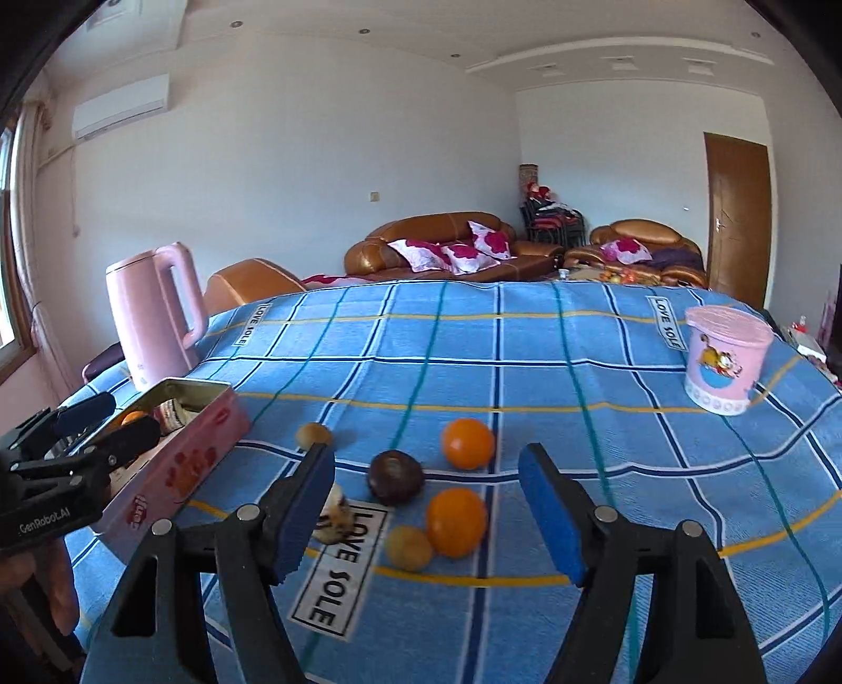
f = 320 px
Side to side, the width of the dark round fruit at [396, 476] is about 0.035 m.
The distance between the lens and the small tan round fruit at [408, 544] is 0.151 m.
